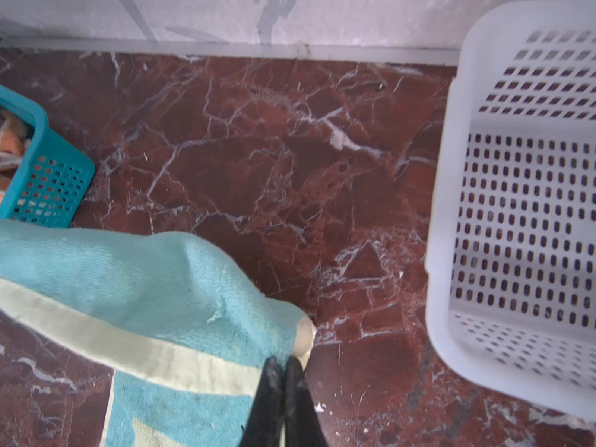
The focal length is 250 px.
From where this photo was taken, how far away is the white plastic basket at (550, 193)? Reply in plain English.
27.0 centimetres from the camera.
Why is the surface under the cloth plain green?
It isn't; it's reddish-brown with pale marbling.
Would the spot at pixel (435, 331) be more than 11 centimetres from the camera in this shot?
Yes.
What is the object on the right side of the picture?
A white plastic basket
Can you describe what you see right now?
A light blue cloth with a cream border lies at the tip of my gripper on a reddish-brown marbled surface, with a white plastic basket on the right and part of a teal basket on the left.
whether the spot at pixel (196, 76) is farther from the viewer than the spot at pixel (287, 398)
Yes.
